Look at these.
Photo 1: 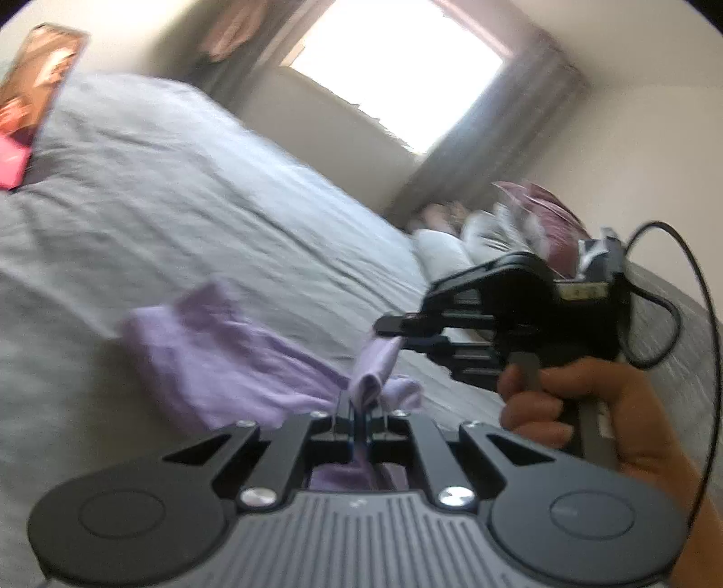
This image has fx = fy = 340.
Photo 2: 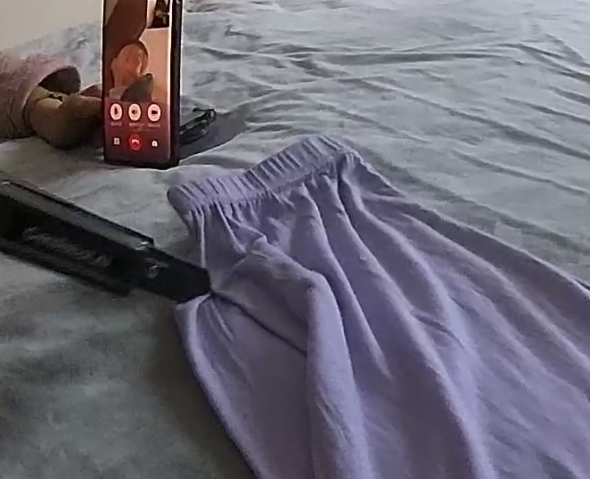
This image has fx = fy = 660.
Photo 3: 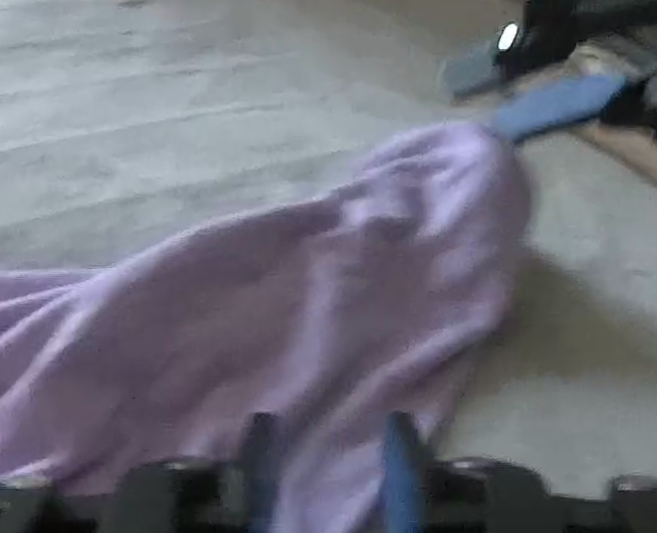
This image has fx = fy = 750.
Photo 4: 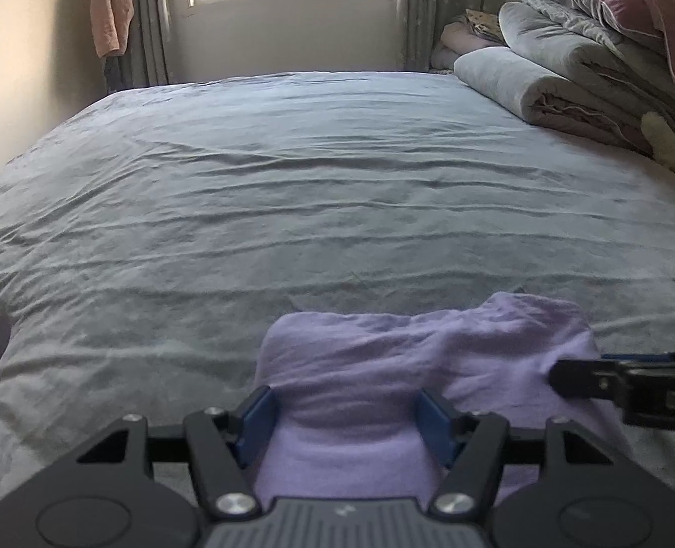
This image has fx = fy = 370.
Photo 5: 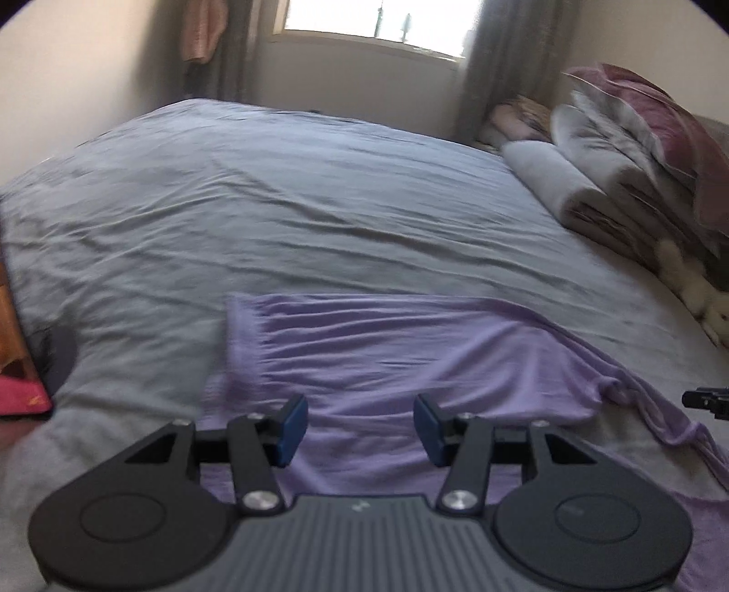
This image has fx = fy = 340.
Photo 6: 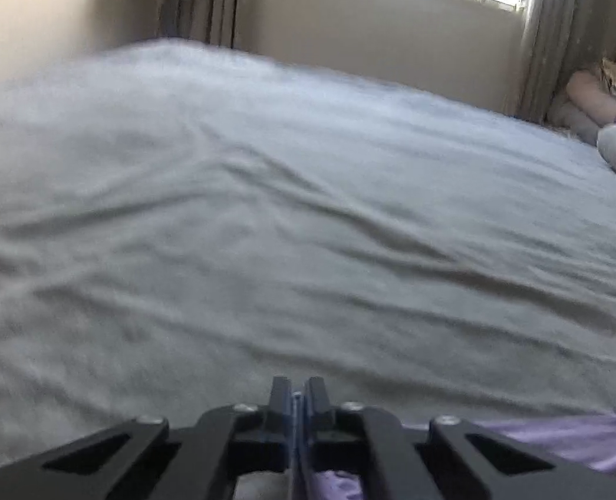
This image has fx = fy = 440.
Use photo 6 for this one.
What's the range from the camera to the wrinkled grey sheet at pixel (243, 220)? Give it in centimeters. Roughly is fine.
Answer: 31 cm
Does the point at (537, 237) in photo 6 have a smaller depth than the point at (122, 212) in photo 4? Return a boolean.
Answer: false
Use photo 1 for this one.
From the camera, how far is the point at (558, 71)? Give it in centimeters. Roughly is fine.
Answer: 179 cm
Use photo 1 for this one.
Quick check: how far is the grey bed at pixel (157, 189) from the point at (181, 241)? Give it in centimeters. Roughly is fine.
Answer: 11 cm
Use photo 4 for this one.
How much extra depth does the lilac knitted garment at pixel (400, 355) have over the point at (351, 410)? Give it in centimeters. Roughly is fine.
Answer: 2 cm
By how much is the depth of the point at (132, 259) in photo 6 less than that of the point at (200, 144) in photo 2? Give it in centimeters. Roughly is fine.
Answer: 24 cm
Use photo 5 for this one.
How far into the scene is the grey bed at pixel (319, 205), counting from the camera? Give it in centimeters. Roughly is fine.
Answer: 45 cm
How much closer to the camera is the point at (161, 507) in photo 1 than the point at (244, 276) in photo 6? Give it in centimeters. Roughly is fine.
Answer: 20 cm
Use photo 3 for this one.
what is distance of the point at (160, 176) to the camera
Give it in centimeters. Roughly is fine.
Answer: 28 cm
